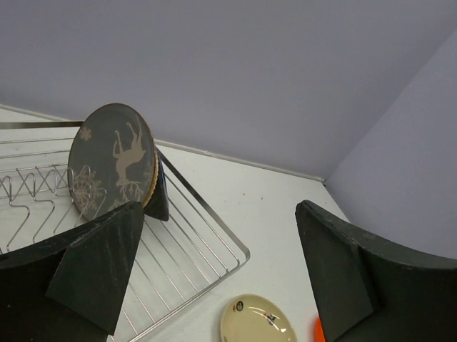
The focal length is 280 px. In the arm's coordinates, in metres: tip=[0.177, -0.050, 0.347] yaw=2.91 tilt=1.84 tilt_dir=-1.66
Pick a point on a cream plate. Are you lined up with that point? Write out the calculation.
Cream plate: at (251, 318)
Spot straight below the gripper: below the image
Gap right in the image ≈ 0.211 m
Gap up in the image ≈ 0.157 m
Image right, in the arm's axes = (cos(yaw), sin(yaw)) = (cos(2.91), sin(2.91)) = (-0.973, 0.230)
Image up, in the arm's axes = (-sin(yaw), cos(yaw)) = (-0.230, -0.973)
Move = gap right × image right + gap up × image up = 0.211 × (-0.973, 0.230) + 0.157 × (-0.230, -0.973) = (-0.241, -0.104) m
New position = tip + move = (0.177, -0.050) + (-0.241, -0.104) = (-0.064, -0.154) m
Distance to move = √((-0.241)² + (-0.104)²) = 0.262 m
Lined up (within 0.02 m)? 0.262 ≥ 0.02, so no
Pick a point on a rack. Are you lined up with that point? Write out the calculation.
Rack: at (188, 253)
Spot straight below the gripper: below the image
Gap right in the image ≈ 0.075 m
Gap up in the image ≈ 0.254 m
Image right, in the arm's axes = (cos(yaw), sin(yaw)) = (cos(2.91), sin(2.91)) = (-0.973, 0.230)
Image up, in the arm's axes = (-sin(yaw), cos(yaw)) = (-0.230, -0.973)
Move = gap right × image right + gap up × image up = 0.075 × (-0.973, 0.230) + 0.254 × (-0.230, -0.973) = (-0.131, -0.230) m
New position = tip + move = (0.177, -0.050) + (-0.131, -0.230) = (0.046, -0.280) m
Distance to move = √((-0.131)² + (-0.230)²) = 0.265 m
Lined up (within 0.02 m)? 0.265 ≥ 0.02, so no
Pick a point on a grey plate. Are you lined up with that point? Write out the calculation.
Grey plate: at (111, 159)
Spot straight below the gripper: below the image
Gap right in the image ≈ -0.116 m
Gap up in the image ≈ 0.296 m
Image right, in the arm's axes = (cos(yaw), sin(yaw)) = (cos(2.91), sin(2.91)) = (-0.973, 0.230)
Image up, in the arm's axes = (-sin(yaw), cos(yaw)) = (-0.230, -0.973)
Move = gap right × image right + gap up × image up = -0.116 × (-0.973, 0.230) + 0.296 × (-0.230, -0.973) = (0.045, -0.315) m
New position = tip + move = (0.177, -0.050) + (0.045, -0.315) = (0.222, -0.365) m
Distance to move = √(0.045² + (-0.315)²) = 0.318 m
Lined up (within 0.02 m)? 0.318 ≥ 0.02, so no
